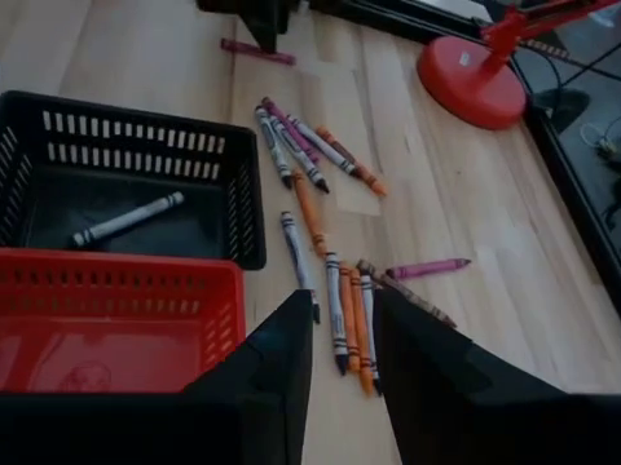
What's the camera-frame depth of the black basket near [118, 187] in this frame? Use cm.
29.4 cm
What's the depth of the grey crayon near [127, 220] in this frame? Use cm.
27.6 cm
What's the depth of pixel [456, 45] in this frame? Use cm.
54.6 cm
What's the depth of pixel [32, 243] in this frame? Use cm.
25.2 cm
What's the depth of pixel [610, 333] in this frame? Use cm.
39.9 cm
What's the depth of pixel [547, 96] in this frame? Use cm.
54.8 cm
